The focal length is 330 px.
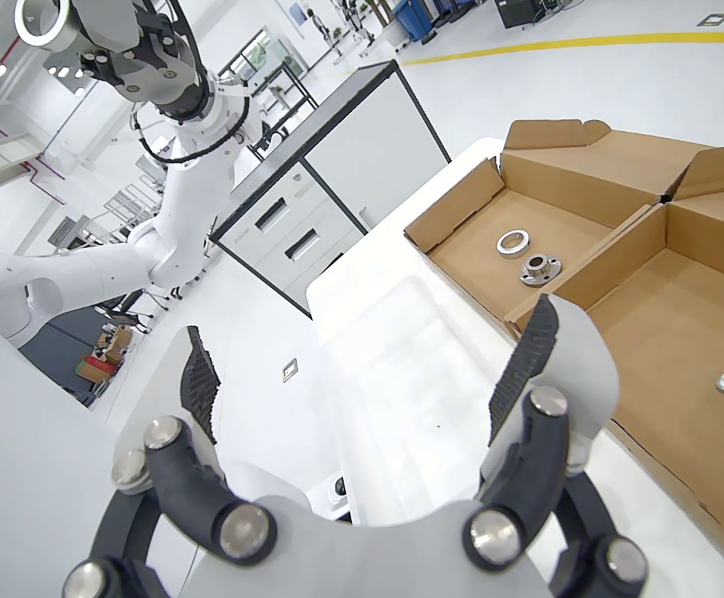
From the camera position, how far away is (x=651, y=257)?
377 millimetres

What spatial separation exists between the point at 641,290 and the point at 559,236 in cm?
14.9

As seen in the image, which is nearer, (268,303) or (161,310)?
(268,303)

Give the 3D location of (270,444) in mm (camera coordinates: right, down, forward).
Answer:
(-484, 738, 1658)

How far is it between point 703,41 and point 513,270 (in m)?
2.144

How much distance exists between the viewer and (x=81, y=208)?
525.4 cm

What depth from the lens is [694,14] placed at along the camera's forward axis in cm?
158.7

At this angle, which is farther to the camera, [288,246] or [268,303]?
[268,303]

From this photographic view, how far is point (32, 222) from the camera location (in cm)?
505.8

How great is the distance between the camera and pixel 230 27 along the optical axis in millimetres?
4697

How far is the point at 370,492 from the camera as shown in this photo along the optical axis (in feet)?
1.334

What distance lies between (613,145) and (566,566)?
2.561 ft

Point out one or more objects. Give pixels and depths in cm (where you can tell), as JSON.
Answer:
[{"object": "dark cabinet", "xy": [335, 161], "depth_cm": 98.4}, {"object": "ring", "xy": [38, 10]}]

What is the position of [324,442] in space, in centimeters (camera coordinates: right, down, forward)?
(-18.4, 62.5, 141.9)

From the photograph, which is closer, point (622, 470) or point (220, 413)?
point (622, 470)

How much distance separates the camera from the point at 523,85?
2.280 m

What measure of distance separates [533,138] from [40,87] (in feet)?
22.342

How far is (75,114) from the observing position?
185.62 inches
